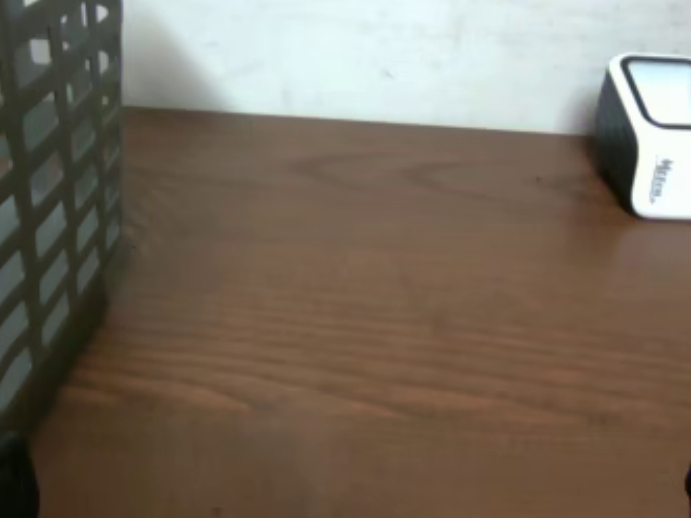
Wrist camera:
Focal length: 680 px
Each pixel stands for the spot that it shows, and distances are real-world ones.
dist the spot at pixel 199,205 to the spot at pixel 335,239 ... 10.2 cm
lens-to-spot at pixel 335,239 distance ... 44.6 cm
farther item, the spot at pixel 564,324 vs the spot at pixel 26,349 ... the spot at pixel 564,324
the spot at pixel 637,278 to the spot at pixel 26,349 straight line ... 34.9 cm
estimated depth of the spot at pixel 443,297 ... 40.0 cm
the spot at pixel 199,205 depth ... 47.4 cm
